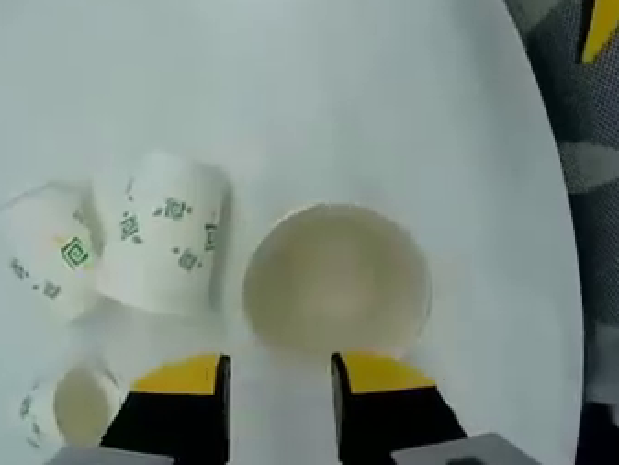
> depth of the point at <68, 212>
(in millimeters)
around 212 mm
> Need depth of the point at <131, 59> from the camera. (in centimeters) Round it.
around 25 cm
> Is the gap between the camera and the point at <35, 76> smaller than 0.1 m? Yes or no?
no
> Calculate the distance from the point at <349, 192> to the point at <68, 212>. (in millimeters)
around 181 mm
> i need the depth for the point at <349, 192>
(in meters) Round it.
around 0.25 m
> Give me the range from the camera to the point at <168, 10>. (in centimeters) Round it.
around 25 cm
